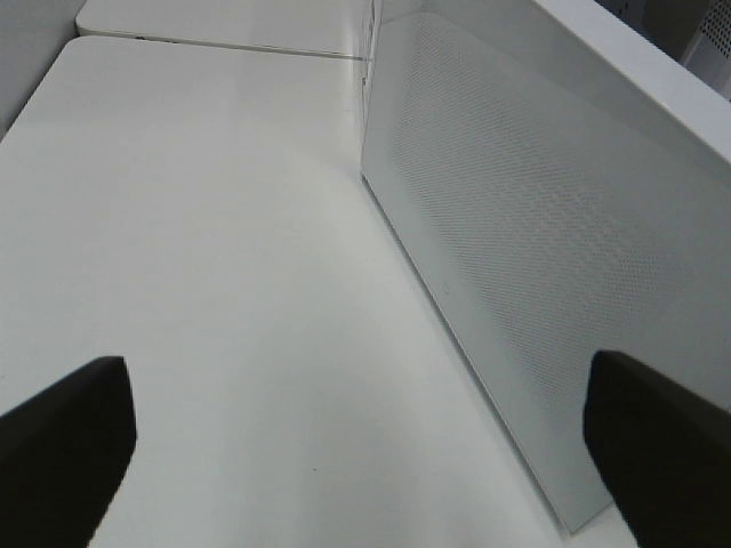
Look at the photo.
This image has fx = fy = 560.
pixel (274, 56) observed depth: 706 mm
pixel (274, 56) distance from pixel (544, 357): 527 mm
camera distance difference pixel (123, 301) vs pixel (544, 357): 104 mm
